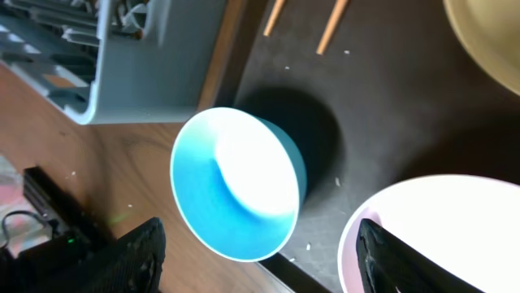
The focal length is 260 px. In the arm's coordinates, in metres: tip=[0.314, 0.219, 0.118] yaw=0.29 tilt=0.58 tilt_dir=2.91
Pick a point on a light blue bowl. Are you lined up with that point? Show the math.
Light blue bowl: at (239, 177)
Going straight down, the gripper lands at: (338, 169)
Error right in the image ≈ -0.090 m
Error up in the image ≈ -0.020 m
Image right, in the arm's axes = (cos(yaw), sin(yaw)) = (cos(0.29), sin(0.29)) = (0.958, 0.286)
Image up, in the arm's axes = (-sin(yaw), cos(yaw)) = (-0.286, 0.958)
Move = error right × image right + error up × image up = -0.090 × (0.958, 0.286) + (-0.020) × (-0.286, 0.958) = (-0.080, -0.045) m
Goal = tip + move = (0.314, 0.219) + (-0.080, -0.045) = (0.234, 0.174) m
Distance to move = √((-0.080)² + (-0.045)²) = 0.092 m
Lined up (within 0.02 m)? 0.092 ≥ 0.02, so no
